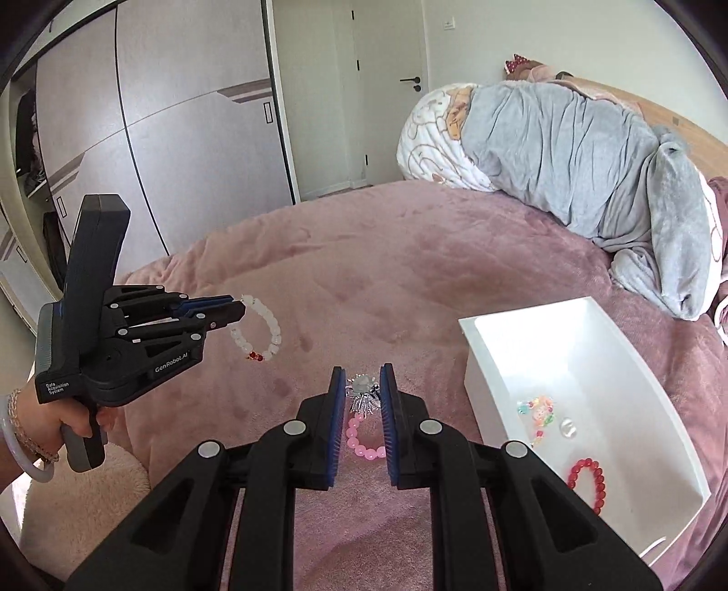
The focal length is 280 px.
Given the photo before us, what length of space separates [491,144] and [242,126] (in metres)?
1.41

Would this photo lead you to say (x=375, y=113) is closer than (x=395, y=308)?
No

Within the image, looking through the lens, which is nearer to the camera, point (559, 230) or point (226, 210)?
point (559, 230)

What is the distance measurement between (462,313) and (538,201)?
517 mm

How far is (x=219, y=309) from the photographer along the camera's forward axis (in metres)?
0.20

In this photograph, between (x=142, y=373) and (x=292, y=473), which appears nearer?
(x=292, y=473)

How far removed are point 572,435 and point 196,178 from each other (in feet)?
6.16

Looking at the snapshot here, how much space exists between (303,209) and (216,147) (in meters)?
1.17

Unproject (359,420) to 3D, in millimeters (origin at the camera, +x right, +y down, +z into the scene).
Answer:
(-4, 131, 292)

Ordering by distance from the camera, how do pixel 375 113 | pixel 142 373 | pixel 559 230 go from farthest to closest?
pixel 375 113 → pixel 559 230 → pixel 142 373

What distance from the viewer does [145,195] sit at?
1.19 metres

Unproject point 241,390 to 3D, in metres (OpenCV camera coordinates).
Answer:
(-0.155, 0.113, 0.322)

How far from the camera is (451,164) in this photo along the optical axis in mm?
765

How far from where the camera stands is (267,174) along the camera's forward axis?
5.167 ft

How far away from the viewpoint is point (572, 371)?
28.5 centimetres

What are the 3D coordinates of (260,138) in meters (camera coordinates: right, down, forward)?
(-0.629, -1.007, 1.422)

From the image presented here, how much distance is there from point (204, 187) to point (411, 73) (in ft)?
5.18

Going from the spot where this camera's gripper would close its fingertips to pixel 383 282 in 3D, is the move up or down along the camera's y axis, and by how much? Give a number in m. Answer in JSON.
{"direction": "up", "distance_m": 0.071}

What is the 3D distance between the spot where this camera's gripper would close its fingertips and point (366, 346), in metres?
0.25

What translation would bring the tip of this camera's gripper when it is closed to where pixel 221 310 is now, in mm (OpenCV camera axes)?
(-115, -30, 75)

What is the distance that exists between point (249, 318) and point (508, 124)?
80.8cm

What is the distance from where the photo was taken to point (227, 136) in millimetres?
1299

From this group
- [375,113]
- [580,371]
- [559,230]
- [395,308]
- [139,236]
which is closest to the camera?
[580,371]

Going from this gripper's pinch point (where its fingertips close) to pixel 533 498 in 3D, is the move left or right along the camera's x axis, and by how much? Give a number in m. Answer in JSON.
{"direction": "right", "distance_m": 0.037}

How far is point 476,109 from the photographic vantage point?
64.6cm

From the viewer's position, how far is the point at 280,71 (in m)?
1.57

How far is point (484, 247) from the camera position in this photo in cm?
55.5
